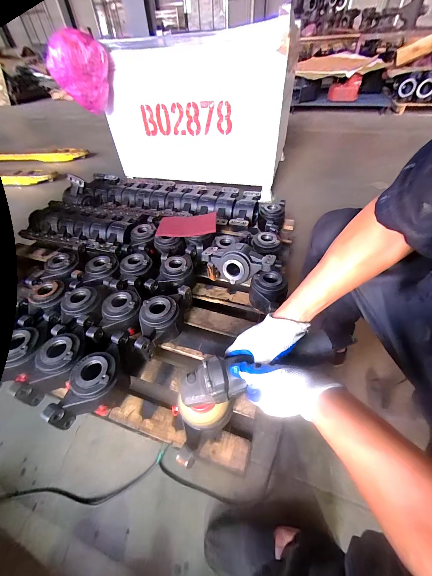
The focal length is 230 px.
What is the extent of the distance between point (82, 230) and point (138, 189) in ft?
1.237

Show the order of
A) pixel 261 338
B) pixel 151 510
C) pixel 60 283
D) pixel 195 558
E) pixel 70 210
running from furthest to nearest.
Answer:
pixel 70 210, pixel 60 283, pixel 151 510, pixel 195 558, pixel 261 338

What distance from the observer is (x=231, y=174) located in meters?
1.720

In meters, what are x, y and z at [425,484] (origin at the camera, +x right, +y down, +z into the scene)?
(0.156, 0.147, 0.172)

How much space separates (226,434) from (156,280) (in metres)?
0.475

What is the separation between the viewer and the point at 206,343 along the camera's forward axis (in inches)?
26.42

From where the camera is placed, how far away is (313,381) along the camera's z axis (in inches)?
11.25

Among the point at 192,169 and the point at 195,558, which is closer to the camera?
the point at 195,558

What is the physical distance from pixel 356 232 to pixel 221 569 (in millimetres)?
631

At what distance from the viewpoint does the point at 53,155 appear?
6.595 feet

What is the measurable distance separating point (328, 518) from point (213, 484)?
0.247 m

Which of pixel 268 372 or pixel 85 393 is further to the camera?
pixel 85 393

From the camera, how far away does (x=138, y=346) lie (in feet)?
1.879

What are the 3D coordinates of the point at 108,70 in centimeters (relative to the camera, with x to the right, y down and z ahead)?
(-51.8, -105.2, 111.8)

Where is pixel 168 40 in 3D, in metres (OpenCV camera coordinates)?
(-0.226, -1.190, 1.112)

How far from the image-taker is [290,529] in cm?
42.7

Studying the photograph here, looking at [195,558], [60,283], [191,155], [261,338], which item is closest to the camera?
[261,338]

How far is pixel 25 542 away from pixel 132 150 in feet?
5.450

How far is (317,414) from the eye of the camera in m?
0.259

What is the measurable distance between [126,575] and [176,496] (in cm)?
14.1

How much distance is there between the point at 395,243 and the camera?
329 mm

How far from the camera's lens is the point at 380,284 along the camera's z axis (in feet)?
1.253

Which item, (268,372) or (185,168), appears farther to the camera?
(185,168)
